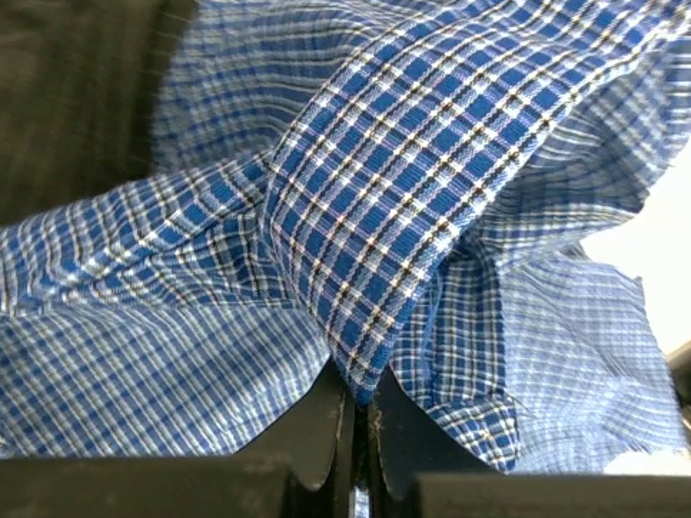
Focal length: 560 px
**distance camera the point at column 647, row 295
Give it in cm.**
38.6 centimeters.

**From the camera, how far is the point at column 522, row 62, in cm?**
13.0 centimeters.

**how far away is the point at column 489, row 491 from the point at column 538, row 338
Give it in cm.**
30.0 centimeters.

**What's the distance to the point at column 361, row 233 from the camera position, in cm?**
12.0 centimeters.

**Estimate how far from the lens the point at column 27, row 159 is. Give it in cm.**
26.4 centimeters.

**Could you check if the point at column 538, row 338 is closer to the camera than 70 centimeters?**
Yes.

